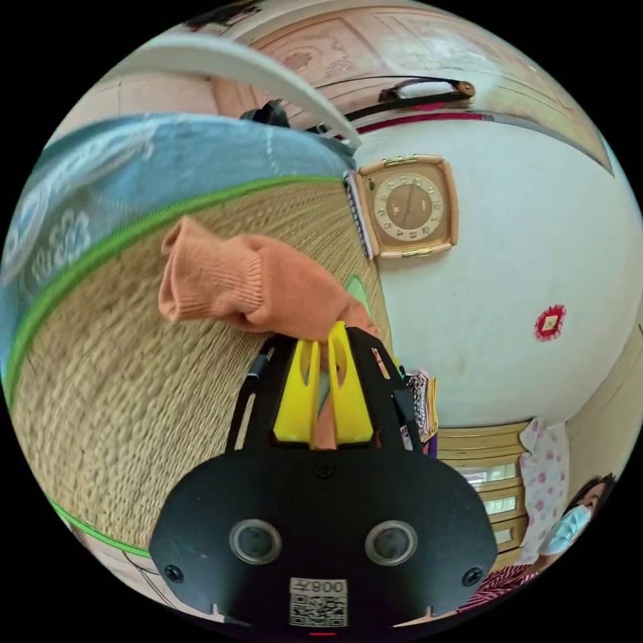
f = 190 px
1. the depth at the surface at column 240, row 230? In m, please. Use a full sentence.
Looking through the camera, the surface at column 240, row 230 is about 0.247m away.
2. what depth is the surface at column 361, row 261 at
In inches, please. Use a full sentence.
The camera sees the surface at column 361, row 261 at a depth of 30.8in.
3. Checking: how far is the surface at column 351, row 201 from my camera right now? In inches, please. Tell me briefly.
The surface at column 351, row 201 sits 27.5in from the camera.
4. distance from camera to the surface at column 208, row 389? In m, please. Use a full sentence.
In camera coordinates, the surface at column 208, row 389 has a depth of 0.200m.
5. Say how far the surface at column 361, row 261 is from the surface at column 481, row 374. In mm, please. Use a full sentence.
The distance separating the surface at column 361, row 261 and the surface at column 481, row 374 is roughly 1432mm.
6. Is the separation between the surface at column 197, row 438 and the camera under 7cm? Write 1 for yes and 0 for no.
0
